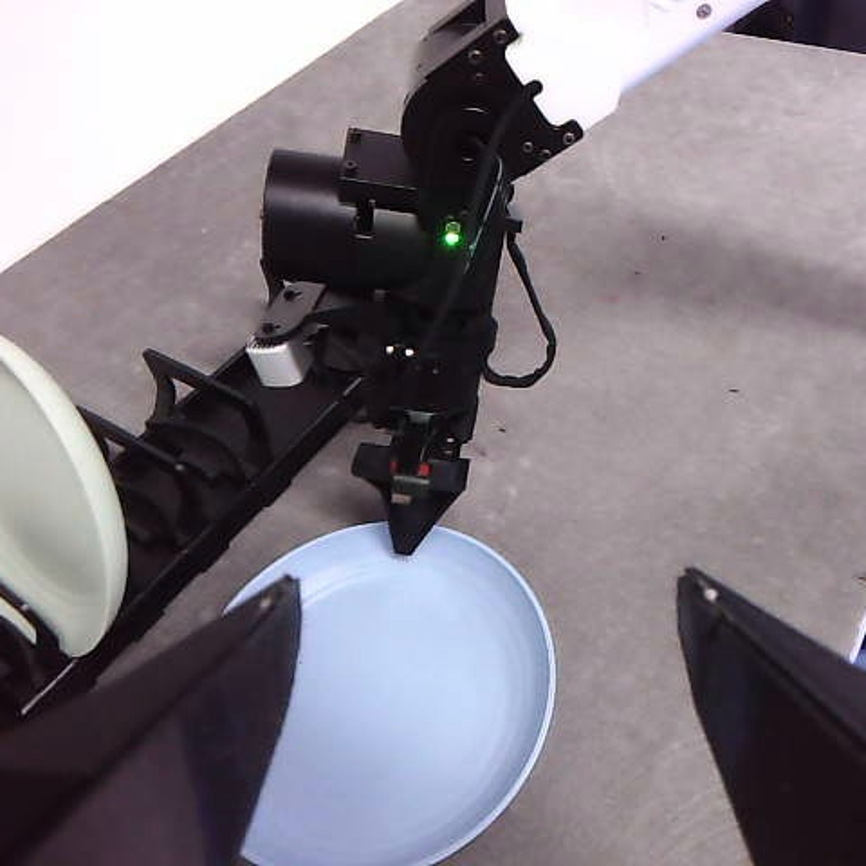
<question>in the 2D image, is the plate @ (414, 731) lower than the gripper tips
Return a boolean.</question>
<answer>True</answer>
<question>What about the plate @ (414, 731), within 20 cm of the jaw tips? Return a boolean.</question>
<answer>False</answer>
